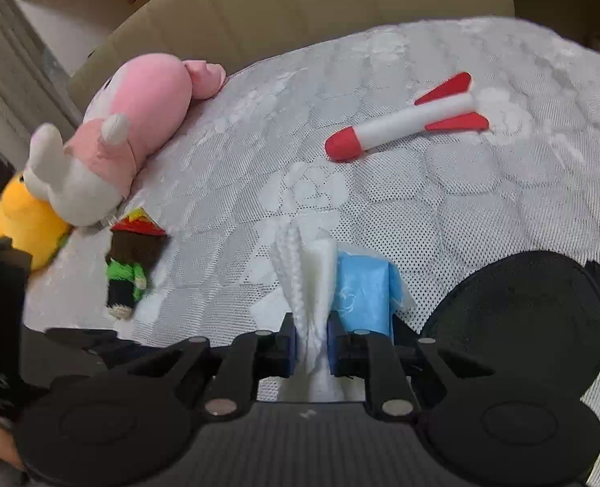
Q1. Point column 162, row 245 — depth?
A1. Around 0.36 m.

Q2. Guess how far point column 393, row 22 is from the lens.
A2. Around 0.53 m.

Q3. Work out how much farther point column 154, row 204 lies from the camera than point column 432, row 126 does.
A3. Around 0.17 m.

